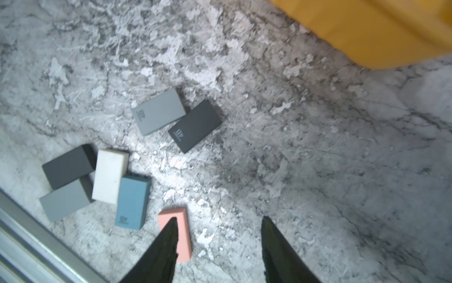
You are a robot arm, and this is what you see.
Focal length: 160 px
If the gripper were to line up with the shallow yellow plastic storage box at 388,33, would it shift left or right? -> right
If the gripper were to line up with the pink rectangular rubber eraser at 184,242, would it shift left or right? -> left
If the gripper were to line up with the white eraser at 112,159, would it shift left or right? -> left
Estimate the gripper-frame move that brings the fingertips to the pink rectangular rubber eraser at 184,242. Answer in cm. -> Move the gripper 3.5cm left, 6.0cm down and 2.9cm forward.
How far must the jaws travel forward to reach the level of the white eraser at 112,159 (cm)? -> Still 6.0cm.
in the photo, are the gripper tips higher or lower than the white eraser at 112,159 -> In the photo, the gripper tips appear lower than the white eraser at 112,159.
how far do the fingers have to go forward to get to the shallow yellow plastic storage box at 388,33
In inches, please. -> Still 1.8in.
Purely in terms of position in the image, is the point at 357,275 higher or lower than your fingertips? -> In the image, the point at 357,275 appears lower than the fingertips.
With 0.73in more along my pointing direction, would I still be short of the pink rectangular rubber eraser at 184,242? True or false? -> true
